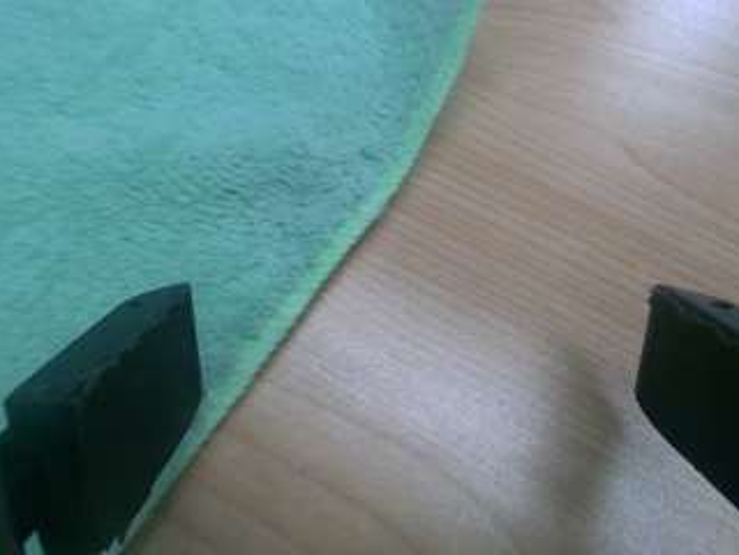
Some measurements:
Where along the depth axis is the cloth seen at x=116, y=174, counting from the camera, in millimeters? 109 mm
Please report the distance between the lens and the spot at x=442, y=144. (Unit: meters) 0.134 m
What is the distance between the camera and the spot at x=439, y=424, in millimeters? 103 mm
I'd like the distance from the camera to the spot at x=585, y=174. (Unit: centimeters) 13.1 cm
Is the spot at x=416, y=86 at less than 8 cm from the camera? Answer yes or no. no
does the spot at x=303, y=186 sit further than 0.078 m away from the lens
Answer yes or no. yes
